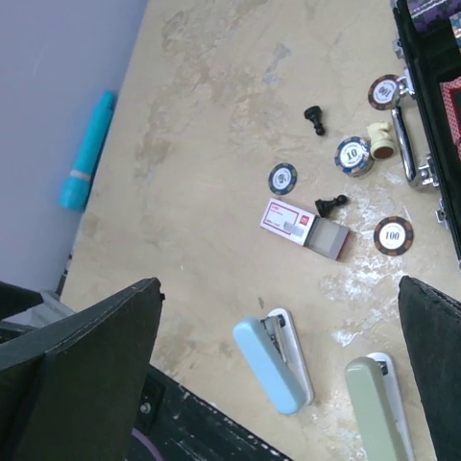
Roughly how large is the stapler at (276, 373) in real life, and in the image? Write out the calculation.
Real size ~ 9.6 cm
Edge pixels: (260, 320), (289, 414)
Apparent size = sqrt((289 - 260)**2 + (414 - 320)**2) = 98 px
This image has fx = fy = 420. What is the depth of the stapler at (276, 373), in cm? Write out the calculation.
Depth = focal length * real size / apparent size = 420 * 9.6 / 98 = 41.1 cm
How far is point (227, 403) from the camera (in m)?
0.49
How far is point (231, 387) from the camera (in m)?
0.49
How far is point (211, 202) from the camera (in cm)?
56.7
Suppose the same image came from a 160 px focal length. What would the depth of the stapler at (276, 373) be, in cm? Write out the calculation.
Depth = focal length * real size / apparent size = 160 * 9.6 / 98 = 15.7 cm
